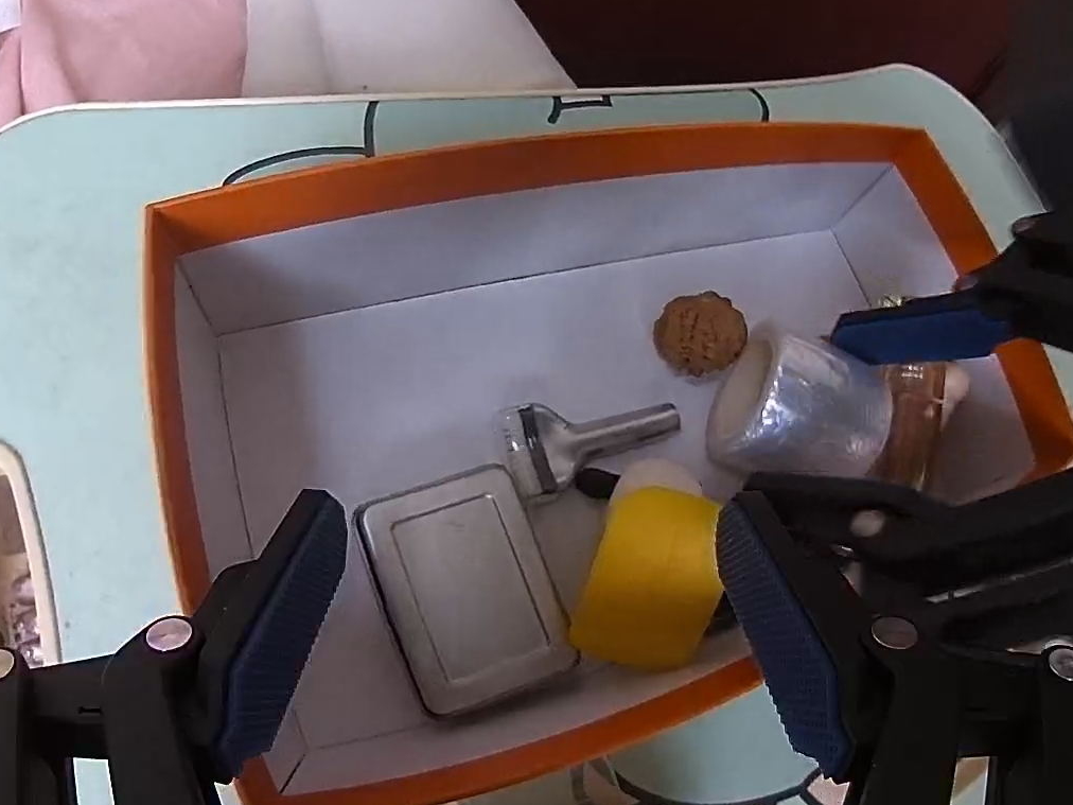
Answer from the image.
Operator: I'm wondering whether the walnut is less wide than 4.6 centimeters.
Robot: Yes.
Operator: What depth does the camera see the yellow-hatted toy at? [cm]
Robot: 12.7 centimeters.
Operator: Camera-wise, the orange box or the mint-green table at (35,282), which is closer?
Robot: The orange box.
